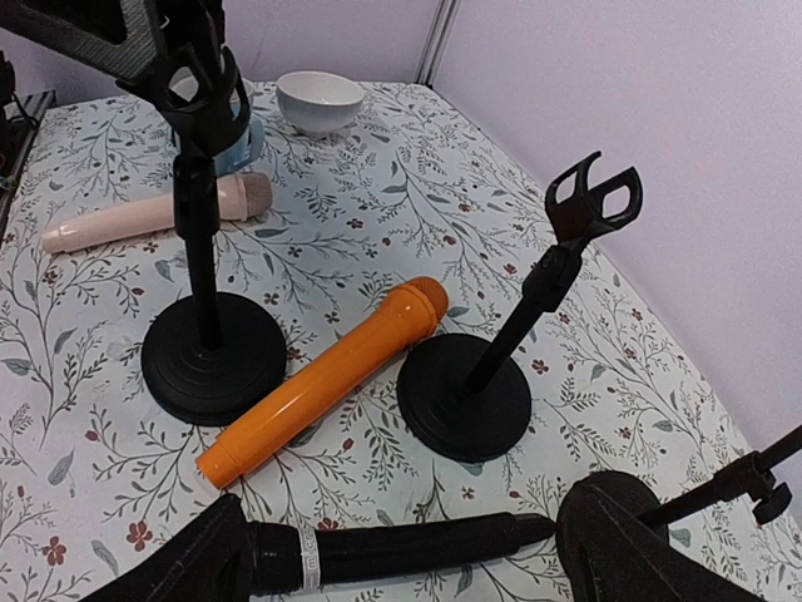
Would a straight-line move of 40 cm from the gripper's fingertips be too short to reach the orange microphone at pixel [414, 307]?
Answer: No
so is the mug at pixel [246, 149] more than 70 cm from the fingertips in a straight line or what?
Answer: No
